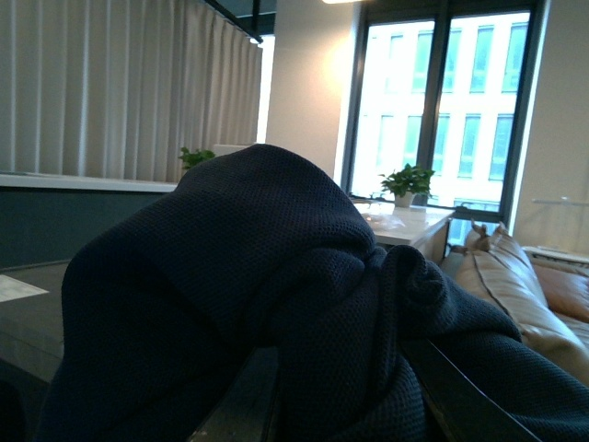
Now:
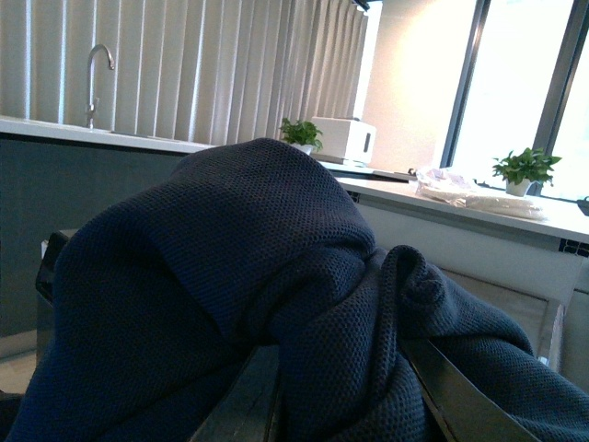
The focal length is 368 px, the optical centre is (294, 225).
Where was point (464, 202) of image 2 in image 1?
hidden
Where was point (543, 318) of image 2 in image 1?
hidden
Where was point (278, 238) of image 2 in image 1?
moved
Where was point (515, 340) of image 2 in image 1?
on the gripper
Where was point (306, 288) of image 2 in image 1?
on the gripper
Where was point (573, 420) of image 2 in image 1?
on the gripper
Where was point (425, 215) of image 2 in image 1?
hidden
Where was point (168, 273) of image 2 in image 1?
on the gripper
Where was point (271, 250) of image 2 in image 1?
moved
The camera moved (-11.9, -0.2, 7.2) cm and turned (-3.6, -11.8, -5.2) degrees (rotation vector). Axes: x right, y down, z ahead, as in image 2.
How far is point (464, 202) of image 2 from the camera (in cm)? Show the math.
In image 1: hidden, so can't triangulate
Depth ≈ 73.4 cm
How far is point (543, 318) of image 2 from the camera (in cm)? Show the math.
In image 1: hidden, so can't triangulate
Depth ≈ 54.4 cm
